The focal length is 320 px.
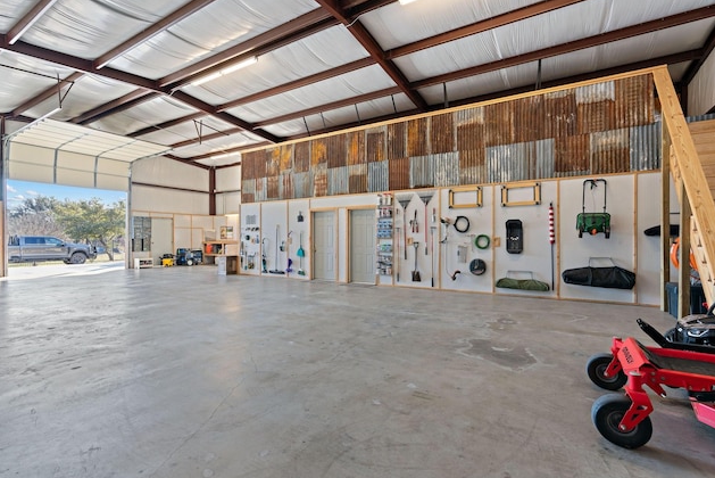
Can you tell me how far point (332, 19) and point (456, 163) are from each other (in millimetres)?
4114

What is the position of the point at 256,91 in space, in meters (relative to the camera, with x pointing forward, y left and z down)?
(9.47, 2.97, -4.32)

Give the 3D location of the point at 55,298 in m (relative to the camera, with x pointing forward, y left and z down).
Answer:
(6.67, 6.27, 1.24)

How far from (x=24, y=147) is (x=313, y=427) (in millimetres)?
15472

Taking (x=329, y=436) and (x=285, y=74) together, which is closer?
(x=329, y=436)

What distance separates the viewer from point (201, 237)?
1774 centimetres

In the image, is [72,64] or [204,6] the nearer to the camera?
[204,6]

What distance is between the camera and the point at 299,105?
10.5 metres

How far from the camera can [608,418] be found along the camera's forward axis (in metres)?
1.90

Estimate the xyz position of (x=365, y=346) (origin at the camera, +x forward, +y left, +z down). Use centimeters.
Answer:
(365, -9, 121)

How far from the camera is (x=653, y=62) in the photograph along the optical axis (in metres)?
7.58

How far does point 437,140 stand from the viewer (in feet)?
26.9

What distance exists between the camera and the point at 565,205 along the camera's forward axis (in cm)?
675

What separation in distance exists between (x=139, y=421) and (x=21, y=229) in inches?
1009

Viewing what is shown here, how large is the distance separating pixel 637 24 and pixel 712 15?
3.44 ft

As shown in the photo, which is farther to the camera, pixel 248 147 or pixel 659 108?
pixel 248 147

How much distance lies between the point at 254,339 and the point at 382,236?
538 cm

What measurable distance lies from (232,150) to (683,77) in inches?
618

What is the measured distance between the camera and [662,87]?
17.0 ft

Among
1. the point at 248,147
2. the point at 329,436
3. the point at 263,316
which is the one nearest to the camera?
the point at 329,436

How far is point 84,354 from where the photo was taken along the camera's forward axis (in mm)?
3371

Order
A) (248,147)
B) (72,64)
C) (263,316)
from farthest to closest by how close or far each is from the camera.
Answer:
(248,147), (72,64), (263,316)

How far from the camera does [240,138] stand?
13527 millimetres
